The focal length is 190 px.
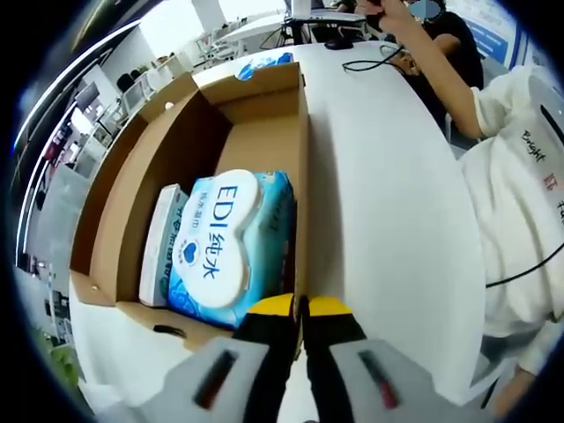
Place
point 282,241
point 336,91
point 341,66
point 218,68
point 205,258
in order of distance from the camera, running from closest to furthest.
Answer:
point 205,258, point 282,241, point 336,91, point 341,66, point 218,68

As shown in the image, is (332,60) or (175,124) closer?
(175,124)

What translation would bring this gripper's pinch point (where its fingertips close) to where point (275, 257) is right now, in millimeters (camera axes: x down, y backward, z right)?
(-17, -17, -13)

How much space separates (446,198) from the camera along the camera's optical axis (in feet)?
0.559

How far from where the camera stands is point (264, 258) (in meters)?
0.129

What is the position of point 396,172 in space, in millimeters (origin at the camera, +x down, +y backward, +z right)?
(-50, -196, 121)

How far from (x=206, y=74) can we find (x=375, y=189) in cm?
71.1

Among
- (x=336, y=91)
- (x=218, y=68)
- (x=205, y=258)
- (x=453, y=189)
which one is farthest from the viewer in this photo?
(x=218, y=68)

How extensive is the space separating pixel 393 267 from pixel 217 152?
0.271m

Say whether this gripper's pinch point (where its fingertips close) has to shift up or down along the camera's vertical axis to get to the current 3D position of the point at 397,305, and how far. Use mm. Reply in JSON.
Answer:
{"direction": "down", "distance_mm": 35}

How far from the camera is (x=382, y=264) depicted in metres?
0.159

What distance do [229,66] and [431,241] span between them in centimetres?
72.9

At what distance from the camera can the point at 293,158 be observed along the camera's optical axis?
0.720 ft

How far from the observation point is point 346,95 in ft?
0.891

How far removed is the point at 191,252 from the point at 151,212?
74mm

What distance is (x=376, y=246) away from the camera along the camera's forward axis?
0.550 ft

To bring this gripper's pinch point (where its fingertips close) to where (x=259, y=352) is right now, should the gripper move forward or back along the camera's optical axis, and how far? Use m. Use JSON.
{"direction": "back", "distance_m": 0.073}

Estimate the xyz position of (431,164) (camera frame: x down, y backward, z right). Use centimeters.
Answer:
(-6.6, -19.2, 18.1)

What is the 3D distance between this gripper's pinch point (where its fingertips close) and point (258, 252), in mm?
33

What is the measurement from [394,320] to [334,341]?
119 mm

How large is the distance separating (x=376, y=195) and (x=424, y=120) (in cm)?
18.9

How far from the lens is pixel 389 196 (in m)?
0.186

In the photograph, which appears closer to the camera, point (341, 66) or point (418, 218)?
point (418, 218)

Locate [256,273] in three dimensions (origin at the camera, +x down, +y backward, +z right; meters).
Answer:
(0.040, -0.120, -0.027)

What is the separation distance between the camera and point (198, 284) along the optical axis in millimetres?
113

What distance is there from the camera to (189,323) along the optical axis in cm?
10.4

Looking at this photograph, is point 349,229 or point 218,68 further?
point 218,68
